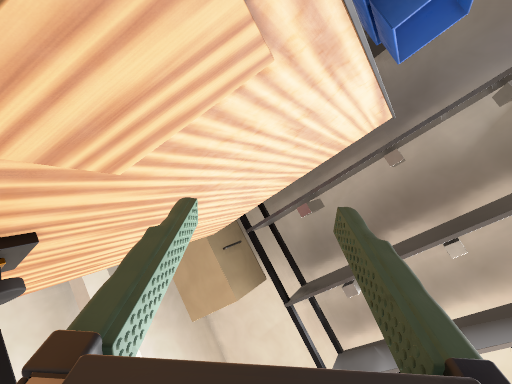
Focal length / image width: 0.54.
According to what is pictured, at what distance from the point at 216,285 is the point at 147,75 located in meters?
2.386

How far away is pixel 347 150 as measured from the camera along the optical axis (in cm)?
269.9

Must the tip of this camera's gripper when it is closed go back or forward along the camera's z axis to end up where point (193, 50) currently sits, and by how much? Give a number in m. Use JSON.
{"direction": "forward", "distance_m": 0.129}

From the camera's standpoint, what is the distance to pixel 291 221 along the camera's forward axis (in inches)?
119.41

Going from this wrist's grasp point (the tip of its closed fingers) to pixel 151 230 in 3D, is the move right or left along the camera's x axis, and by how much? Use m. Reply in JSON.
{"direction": "left", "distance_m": 0.052}

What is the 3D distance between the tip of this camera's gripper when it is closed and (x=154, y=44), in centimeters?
20.9

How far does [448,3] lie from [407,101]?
3.103 ft

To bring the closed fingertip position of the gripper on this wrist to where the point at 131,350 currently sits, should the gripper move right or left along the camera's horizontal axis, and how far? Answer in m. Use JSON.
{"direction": "left", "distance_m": 0.043}

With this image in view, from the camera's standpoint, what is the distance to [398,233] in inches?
99.71

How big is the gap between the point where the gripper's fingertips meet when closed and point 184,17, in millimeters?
206

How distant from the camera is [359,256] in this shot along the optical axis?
126 millimetres

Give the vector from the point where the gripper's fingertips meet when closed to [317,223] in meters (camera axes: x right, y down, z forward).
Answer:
(0.624, 0.309, 2.726)

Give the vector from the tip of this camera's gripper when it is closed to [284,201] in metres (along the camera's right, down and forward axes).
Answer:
(0.302, 0.089, 2.889)

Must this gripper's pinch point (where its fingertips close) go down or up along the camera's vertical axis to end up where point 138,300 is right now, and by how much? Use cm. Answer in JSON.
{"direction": "down", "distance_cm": 2.0}

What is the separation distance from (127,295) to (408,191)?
2.752 m

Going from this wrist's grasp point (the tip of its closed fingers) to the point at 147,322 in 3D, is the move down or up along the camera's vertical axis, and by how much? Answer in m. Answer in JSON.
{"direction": "down", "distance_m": 0.029}

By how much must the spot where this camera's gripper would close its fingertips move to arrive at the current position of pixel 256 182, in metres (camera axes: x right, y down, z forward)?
(-0.004, -0.048, 0.847)

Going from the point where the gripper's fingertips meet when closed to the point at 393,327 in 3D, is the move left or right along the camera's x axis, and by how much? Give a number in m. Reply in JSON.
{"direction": "right", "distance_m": 0.039}

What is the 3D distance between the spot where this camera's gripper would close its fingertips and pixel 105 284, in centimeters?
9.5

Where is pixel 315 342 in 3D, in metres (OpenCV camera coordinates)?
(0.631, 1.596, 2.994)
